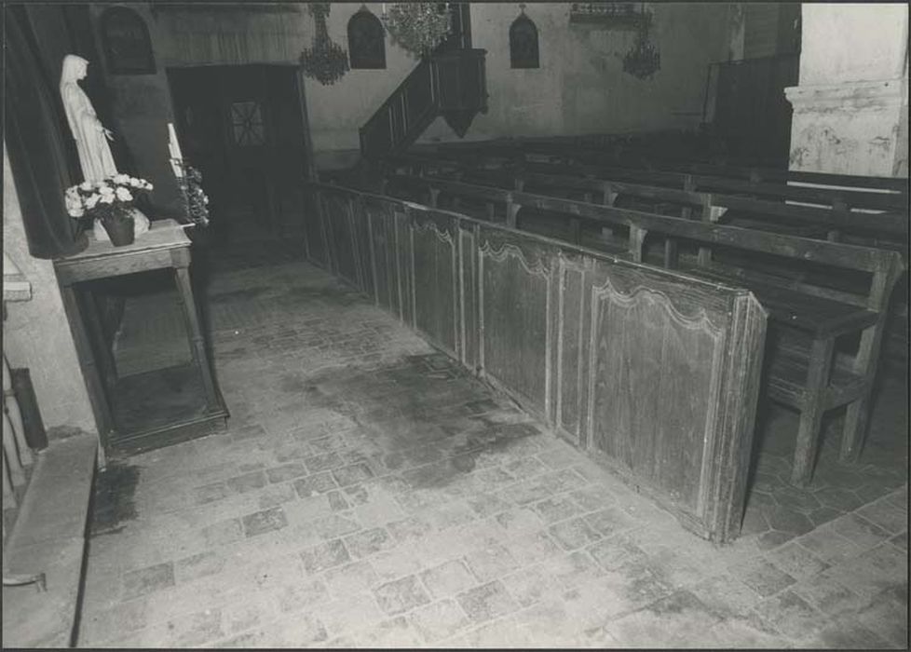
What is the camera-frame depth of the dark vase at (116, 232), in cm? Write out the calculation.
Opposite edges: (100, 222), (134, 222)
Actual size parallel to the image plane ≈ 26.0 cm
Size in pixels = 134 - 100 = 34 px
Focal length ≈ 610 px
Depth = focal length * actual size / size in pixels = 610 * 26.0 / 34 = 466.5 cm
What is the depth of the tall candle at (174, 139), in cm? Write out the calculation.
Opposite edges: (169, 122), (179, 160)
Actual size parallel to the image plane ≈ 36.2 cm
Size in pixels = sqrt((179 - 169)^2 + (160 - 122)^2) = 39 px
Depth = focal length * actual size / size in pixels = 610 * 36.2 / 39 = 566.2 cm
